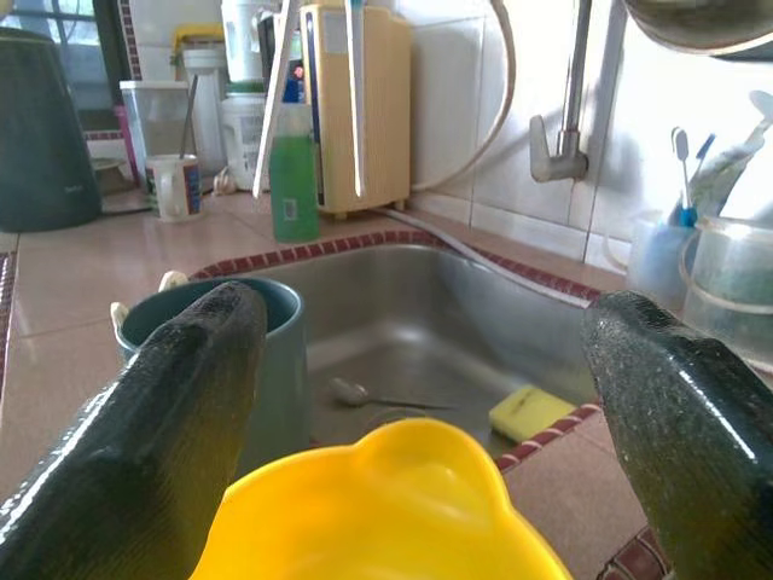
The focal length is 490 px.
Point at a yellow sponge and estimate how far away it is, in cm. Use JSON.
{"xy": [529, 410], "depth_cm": 51.7}
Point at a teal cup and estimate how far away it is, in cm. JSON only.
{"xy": [280, 419], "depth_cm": 21.7}
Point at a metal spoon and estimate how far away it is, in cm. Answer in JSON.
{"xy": [350, 393], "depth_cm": 58.8}
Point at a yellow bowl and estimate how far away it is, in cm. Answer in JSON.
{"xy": [408, 502], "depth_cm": 17.1}
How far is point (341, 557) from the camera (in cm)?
16.2
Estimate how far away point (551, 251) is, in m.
0.609
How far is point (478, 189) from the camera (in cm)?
69.3
